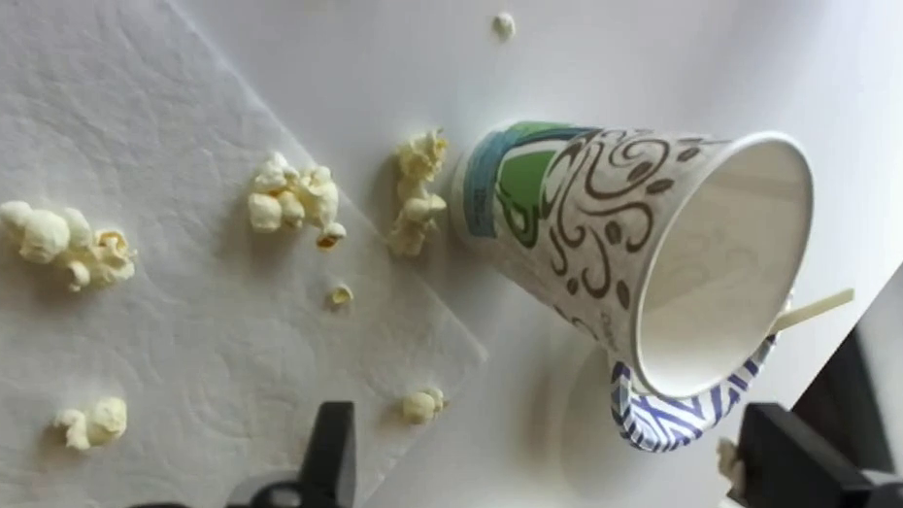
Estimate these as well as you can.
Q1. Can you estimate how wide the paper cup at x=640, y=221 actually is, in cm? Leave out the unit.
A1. 7.8

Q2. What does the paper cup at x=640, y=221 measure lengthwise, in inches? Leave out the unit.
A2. 4.6

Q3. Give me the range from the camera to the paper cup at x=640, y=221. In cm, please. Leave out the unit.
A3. 20.9

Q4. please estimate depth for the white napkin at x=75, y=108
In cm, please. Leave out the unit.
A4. 20.6

